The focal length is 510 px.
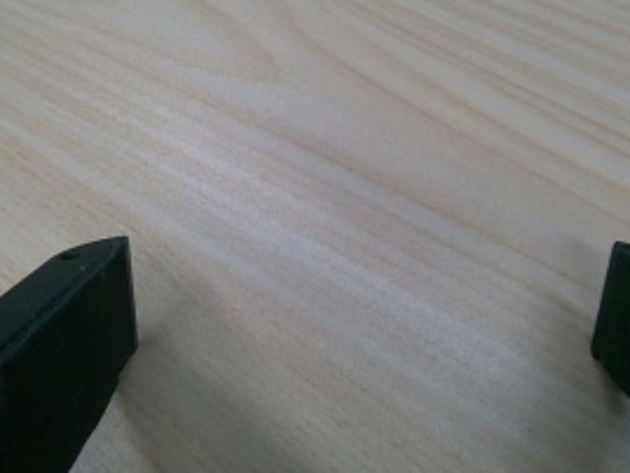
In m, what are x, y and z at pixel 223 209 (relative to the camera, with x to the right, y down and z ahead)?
(-0.020, -0.006, 0.113)

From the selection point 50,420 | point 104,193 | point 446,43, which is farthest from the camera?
point 446,43

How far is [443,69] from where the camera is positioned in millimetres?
132

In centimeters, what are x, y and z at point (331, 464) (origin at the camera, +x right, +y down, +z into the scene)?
(0.3, 4.0, 9.1)

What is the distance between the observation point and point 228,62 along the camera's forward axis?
132 mm

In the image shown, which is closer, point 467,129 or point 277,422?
point 277,422

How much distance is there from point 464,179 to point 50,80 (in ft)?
0.351

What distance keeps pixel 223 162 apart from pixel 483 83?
0.069m

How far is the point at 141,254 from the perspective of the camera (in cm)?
10.8

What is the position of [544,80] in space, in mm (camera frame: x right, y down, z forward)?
(59, -40, 130)

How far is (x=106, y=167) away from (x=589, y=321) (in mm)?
110

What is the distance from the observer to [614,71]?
132 millimetres

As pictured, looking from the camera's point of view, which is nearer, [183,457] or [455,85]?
[183,457]

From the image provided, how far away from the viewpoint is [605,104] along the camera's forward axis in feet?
0.417

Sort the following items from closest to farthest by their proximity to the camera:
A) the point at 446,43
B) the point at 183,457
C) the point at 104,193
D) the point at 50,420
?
the point at 50,420 < the point at 183,457 < the point at 104,193 < the point at 446,43

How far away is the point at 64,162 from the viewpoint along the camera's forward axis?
118 millimetres

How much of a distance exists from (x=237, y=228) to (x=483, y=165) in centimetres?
5.9

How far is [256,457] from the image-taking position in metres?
0.091

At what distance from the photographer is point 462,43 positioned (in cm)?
13.6

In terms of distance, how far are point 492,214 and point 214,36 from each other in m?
0.087

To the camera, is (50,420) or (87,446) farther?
(87,446)

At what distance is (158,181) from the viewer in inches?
4.57
